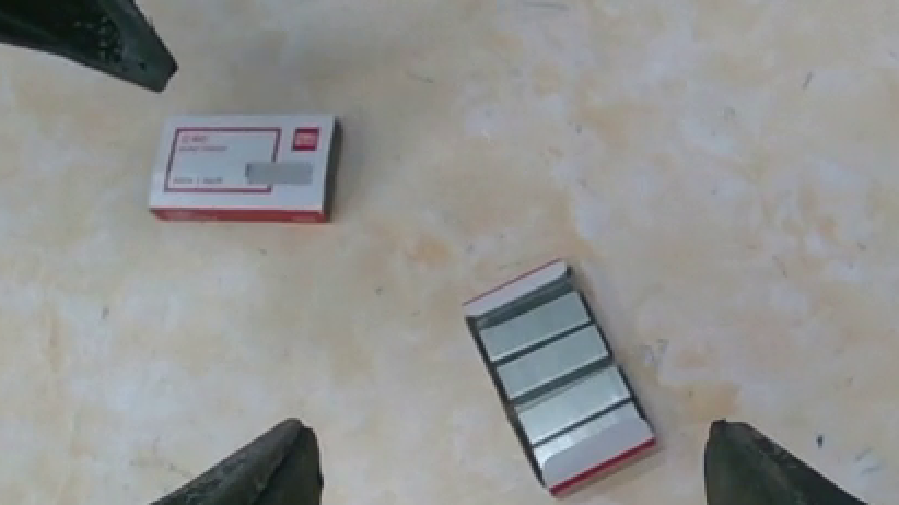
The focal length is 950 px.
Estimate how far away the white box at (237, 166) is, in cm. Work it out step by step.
Physical size ~ 7.0 cm
Endpoints: (156, 165), (334, 168)
Apparent size = sqrt((334 - 156)**2 + (168 - 165)**2) = 178 px
Depth = focal length * physical size / apparent size = 950 * 7.0 / 178 = 37.4 cm
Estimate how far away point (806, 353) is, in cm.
31.7
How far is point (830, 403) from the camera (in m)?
0.311
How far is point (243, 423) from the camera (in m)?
0.333
